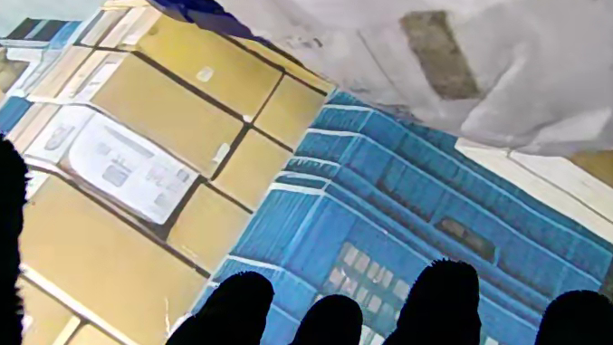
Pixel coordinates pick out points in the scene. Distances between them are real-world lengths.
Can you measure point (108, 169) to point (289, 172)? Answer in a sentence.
The distance separating point (108, 169) and point (289, 172) is roughly 3.9 in.
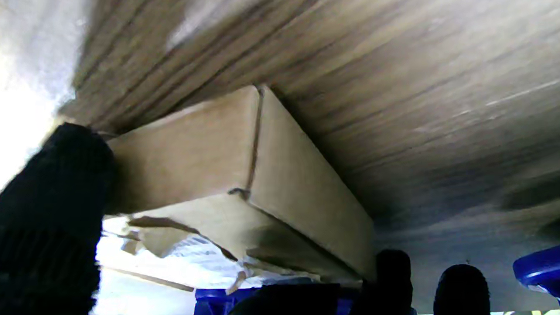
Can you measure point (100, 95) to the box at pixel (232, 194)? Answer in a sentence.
The distance separating point (100, 95) and the box at pixel (232, 194) is roughly 2.3 in.
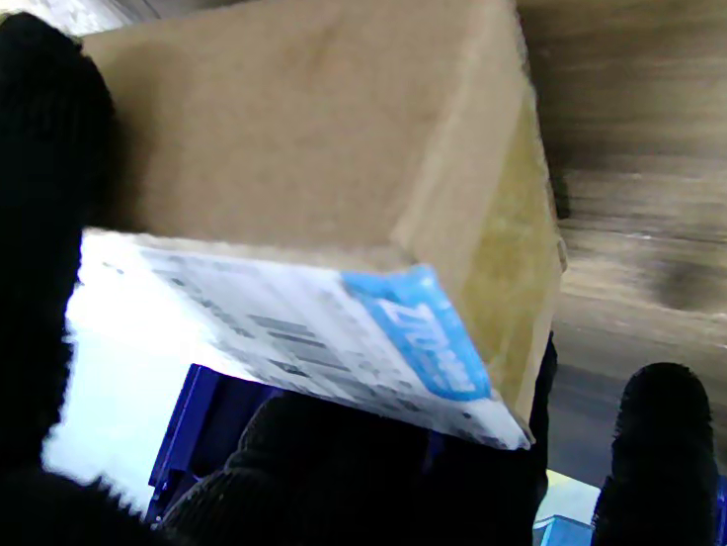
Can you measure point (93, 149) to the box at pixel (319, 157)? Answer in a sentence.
The distance separating point (93, 149) and the box at pixel (319, 157) is roughly 1.3 in.
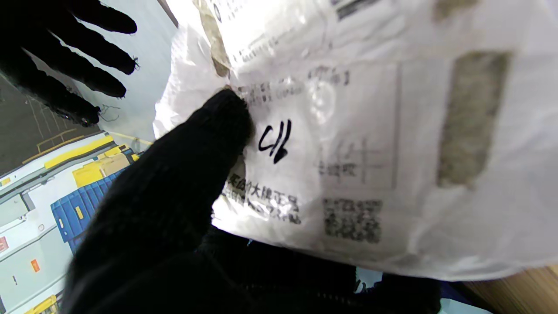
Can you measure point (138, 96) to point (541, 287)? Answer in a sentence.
The distance separating point (138, 96) and point (541, 287) is roughly 30.1 in.
